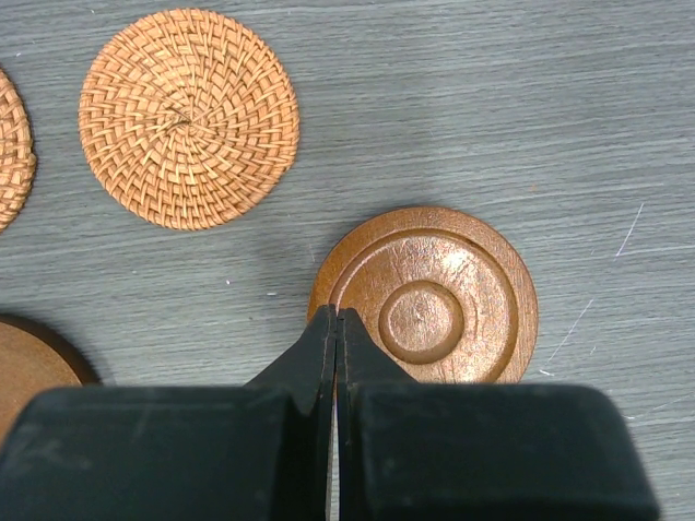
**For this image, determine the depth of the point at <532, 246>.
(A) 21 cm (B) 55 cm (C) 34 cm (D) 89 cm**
(A)

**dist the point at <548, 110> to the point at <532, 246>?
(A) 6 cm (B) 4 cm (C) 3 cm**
(A)

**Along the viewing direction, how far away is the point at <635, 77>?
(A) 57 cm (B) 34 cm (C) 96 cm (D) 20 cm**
(D)

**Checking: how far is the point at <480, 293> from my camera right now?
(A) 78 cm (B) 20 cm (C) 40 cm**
(B)

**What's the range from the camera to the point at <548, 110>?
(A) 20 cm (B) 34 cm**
(A)

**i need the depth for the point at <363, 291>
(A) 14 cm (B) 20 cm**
(B)

